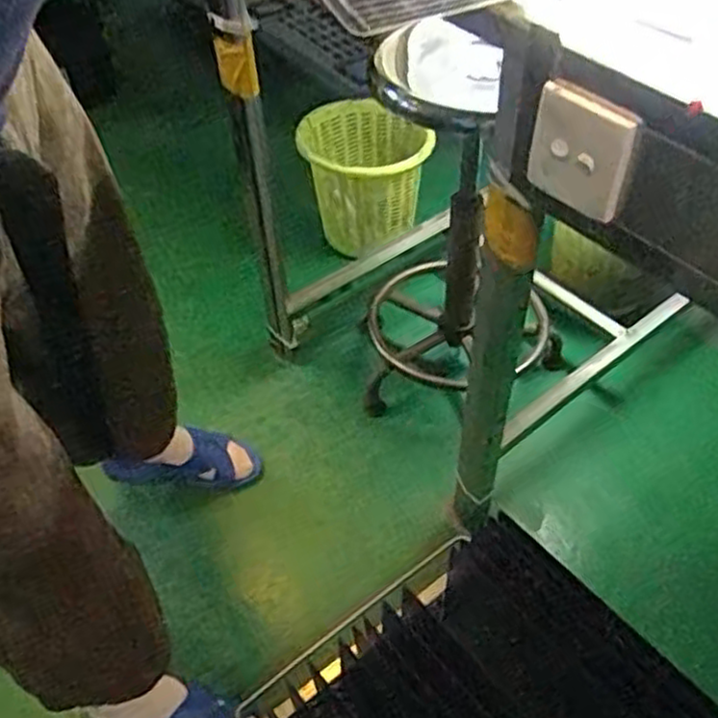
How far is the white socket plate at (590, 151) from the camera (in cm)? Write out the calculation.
Opposite edges: (597, 95), (565, 205)
Physical size ≈ 9.4 cm
Apparent size = √((597 − 565)² + (205 − 95)²) = 115 px
Focal length ≈ 740 px
Distance from the camera = focal length × physical size / apparent size = 740 × 9.4 / 115 = 60.5 cm
